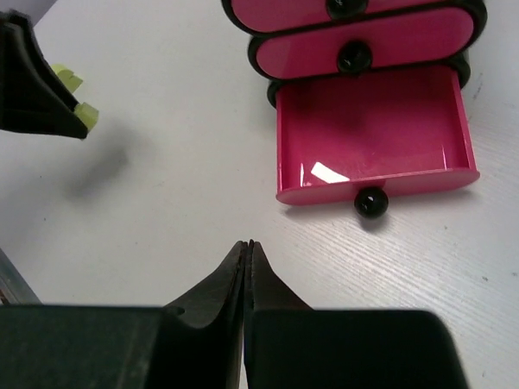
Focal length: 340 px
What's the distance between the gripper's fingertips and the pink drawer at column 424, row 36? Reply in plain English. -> Measured at the fingertips, my distance to the pink drawer at column 424, row 36 is 241 mm.
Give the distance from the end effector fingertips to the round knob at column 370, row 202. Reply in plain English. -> Distance from the claw tips to the round knob at column 370, row 202 is estimated at 183 mm.
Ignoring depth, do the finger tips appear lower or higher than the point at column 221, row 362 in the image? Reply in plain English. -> In the image, the finger tips appear higher than the point at column 221, row 362.
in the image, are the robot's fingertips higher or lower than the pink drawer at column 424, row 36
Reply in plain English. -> In the image, the robot's fingertips appear lower than the pink drawer at column 424, row 36.
